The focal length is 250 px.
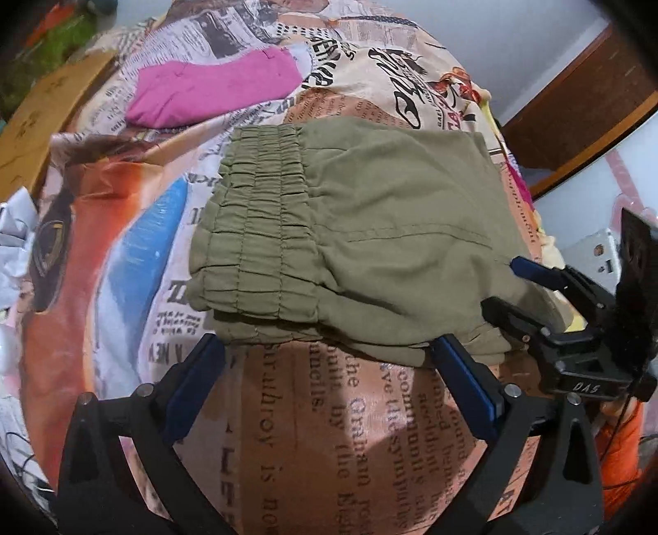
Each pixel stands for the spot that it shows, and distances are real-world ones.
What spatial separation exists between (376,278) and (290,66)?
13.79 inches

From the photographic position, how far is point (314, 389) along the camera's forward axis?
102mm

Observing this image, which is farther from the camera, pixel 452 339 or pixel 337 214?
pixel 337 214

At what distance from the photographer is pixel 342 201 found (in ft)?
0.422

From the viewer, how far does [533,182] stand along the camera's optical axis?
4.046 ft

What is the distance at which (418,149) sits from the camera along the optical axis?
0.172 meters

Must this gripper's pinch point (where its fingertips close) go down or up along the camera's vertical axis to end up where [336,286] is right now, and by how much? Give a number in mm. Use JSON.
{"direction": "up", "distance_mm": 26}

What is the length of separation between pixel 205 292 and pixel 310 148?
11.4 cm

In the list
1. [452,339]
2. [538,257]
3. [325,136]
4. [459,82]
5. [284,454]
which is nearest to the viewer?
[284,454]

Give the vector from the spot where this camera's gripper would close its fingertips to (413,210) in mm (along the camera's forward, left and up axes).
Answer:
(5, -47, 65)

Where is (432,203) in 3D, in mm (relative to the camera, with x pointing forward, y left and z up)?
(143, -62, 38)

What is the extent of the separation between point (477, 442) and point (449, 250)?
0.106m

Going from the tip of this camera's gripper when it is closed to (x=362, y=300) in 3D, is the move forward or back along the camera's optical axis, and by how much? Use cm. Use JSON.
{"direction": "back", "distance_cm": 2.4}

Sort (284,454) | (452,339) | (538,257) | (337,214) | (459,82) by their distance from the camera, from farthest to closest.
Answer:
(459,82)
(538,257)
(337,214)
(452,339)
(284,454)

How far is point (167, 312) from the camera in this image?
0.118 metres

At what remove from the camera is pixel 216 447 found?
8.0cm

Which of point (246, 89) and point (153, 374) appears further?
point (246, 89)

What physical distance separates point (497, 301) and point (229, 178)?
174 millimetres

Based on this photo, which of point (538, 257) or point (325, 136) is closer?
point (325, 136)

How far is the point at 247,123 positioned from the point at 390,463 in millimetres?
312

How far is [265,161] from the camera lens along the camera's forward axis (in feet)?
0.461

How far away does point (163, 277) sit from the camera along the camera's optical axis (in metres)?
0.137

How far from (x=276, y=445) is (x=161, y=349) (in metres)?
0.076

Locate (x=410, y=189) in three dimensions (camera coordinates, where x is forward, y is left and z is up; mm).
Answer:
(144, -48, 46)

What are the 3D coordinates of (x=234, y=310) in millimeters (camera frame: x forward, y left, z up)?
(91, 37, -17)

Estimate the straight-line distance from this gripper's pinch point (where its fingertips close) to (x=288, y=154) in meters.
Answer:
0.108

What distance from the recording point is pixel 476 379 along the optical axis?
7.1 cm
